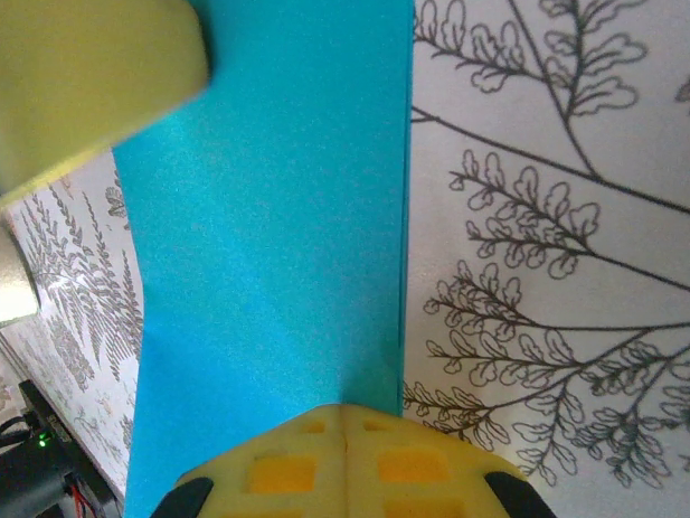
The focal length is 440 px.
the depth at pixel (266, 53)? Tell me briefly. -> Depth: 72 mm.
Distance of pixel (107, 328) from the lens? Tell me briefly. -> Close to 190 mm.
I'm trying to figure out if pixel (264, 373) or pixel (244, 75) is closer to the camera. Which? Tell me briefly. -> Pixel (244, 75), I think.
Between pixel (46, 450) and pixel (498, 309), which is nearer the lens? Tell me briefly. -> Going with pixel (498, 309).
Let me know the depth of pixel (367, 321). Tell me briefly. -> Approximately 78 mm.
Estimate the true distance between pixel (264, 373) and pixel (498, 309). Tell me briefly. -> Around 66 mm.
Measure pixel (367, 321) to pixel (46, 450), straight line. Tell me briefly. -> Roughly 431 mm in a straight line.
